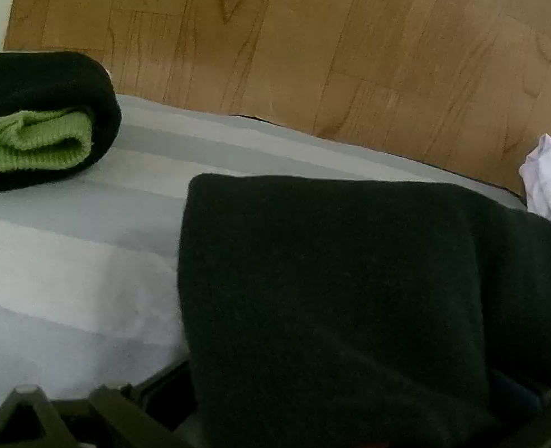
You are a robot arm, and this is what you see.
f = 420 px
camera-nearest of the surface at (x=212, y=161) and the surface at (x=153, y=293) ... the surface at (x=153, y=293)
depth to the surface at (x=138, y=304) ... 0.177 m
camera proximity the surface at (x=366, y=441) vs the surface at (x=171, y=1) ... the surface at (x=366, y=441)
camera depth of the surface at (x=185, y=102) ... 0.456 m
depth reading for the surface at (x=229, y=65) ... 0.439 m
